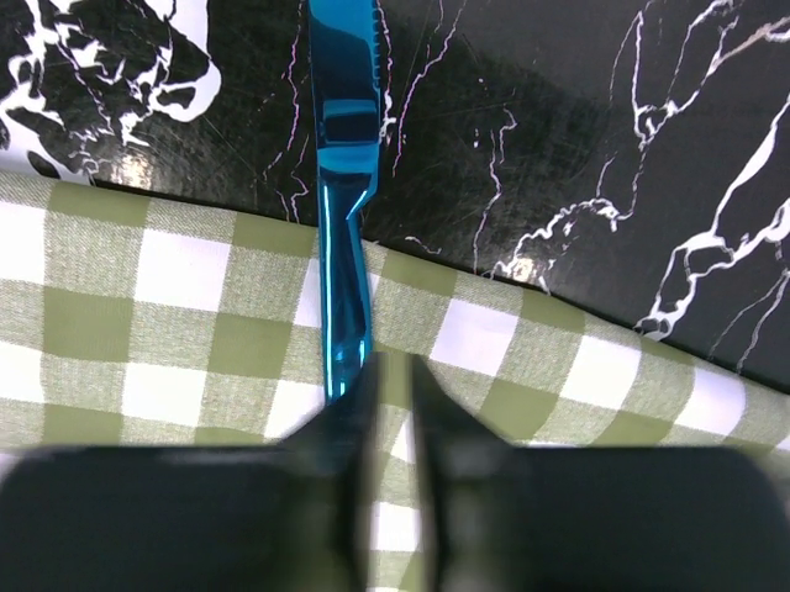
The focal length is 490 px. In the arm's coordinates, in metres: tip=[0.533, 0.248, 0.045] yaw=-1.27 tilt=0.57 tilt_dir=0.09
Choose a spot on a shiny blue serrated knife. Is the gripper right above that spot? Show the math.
Shiny blue serrated knife: pixel (343, 46)
Spot straight below the gripper: (386, 337)
Gap right in the image ≈ -0.011 m
Gap up in the image ≈ 0.092 m
Image right, in the arm's axes = (cos(yaw), sin(yaw)) = (cos(-1.27), sin(-1.27)) = (0.296, -0.955)
Image up, in the arm's axes = (-sin(yaw), cos(yaw)) = (0.955, 0.296)
Move = gap right × image right + gap up × image up = -0.011 × (0.296, -0.955) + 0.092 × (0.955, 0.296) = (0.085, 0.038) m
Goal = tip + move = (0.533, 0.248) + (0.085, 0.038) = (0.618, 0.286) m
Distance to move = √(0.085² + 0.038²) = 0.093 m
Lined up (within 0.02 m)? 0.093 ≥ 0.02, so no
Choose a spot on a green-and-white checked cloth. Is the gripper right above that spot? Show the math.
Green-and-white checked cloth: pixel (161, 320)
Spot straight below the gripper: (386, 337)
Gap right in the image ≈ -0.074 m
Gap up in the image ≈ 0.010 m
Image right, in the arm's axes = (cos(yaw), sin(yaw)) = (cos(-1.27), sin(-1.27)) = (0.296, -0.955)
Image up, in the arm's axes = (-sin(yaw), cos(yaw)) = (0.955, 0.296)
Move = gap right × image right + gap up × image up = -0.074 × (0.296, -0.955) + 0.010 × (0.955, 0.296) = (-0.012, 0.074) m
Goal = tip + move = (0.533, 0.248) + (-0.012, 0.074) = (0.521, 0.322) m
Distance to move = √((-0.012)² + 0.074²) = 0.075 m
Lined up (within 0.02 m)? 0.075 ≥ 0.02, so no
